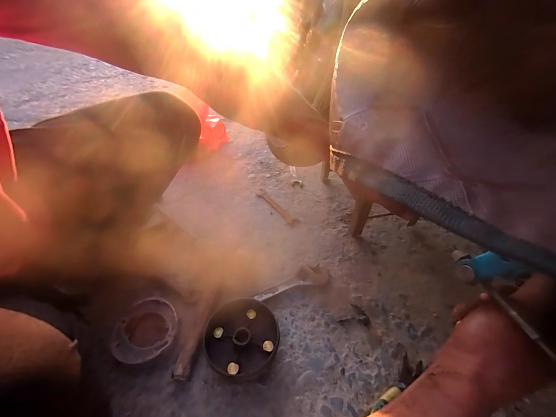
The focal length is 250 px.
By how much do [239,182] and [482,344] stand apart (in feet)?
2.568

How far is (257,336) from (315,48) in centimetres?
57.6

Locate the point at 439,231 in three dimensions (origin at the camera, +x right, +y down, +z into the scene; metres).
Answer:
(0.462, 0.065, 0.711)

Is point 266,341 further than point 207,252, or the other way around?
point 207,252

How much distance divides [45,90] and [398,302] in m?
2.058

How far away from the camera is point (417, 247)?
683 millimetres

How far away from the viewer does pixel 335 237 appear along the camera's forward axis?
70.6 cm

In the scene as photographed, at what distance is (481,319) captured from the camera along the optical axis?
0.672 ft

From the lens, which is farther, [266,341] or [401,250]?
[401,250]

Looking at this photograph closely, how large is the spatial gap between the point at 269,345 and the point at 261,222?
0.347 m

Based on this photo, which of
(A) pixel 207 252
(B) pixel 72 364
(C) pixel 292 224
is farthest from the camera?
(C) pixel 292 224

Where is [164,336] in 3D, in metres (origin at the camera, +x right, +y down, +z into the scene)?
(-0.223, 0.251, 0.487)

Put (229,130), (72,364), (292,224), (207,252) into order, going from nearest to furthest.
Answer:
(72,364), (207,252), (292,224), (229,130)

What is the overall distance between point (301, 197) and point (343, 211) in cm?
14.2

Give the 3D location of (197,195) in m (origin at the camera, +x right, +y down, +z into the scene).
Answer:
(-0.269, -0.044, 0.832)

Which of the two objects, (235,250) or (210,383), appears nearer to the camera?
(210,383)

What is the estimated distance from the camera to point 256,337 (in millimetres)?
479

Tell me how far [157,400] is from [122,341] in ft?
0.407

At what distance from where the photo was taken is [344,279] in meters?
0.612

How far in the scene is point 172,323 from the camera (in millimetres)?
506

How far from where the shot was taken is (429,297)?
575mm

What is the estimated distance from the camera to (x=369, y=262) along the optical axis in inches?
25.58

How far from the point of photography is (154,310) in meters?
0.522
